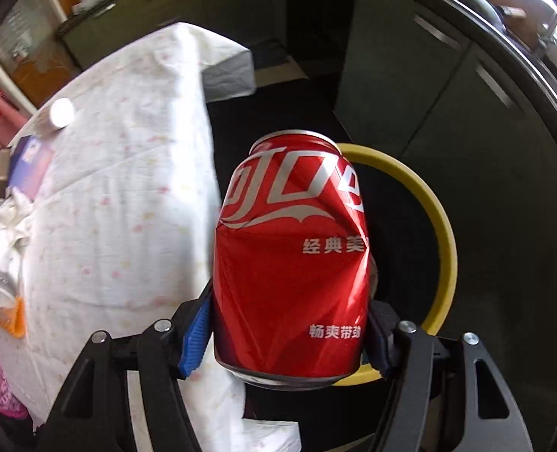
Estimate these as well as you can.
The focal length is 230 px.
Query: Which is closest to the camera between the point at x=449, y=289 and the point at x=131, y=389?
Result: The point at x=131, y=389
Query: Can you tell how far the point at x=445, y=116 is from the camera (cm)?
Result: 37.6 centimetres
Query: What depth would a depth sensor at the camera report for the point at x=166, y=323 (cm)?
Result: 7.5 centimetres
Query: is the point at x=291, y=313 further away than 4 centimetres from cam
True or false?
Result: True
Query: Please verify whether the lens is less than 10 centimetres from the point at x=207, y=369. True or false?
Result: False
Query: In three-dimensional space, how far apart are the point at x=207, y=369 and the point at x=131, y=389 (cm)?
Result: 7.6 centimetres
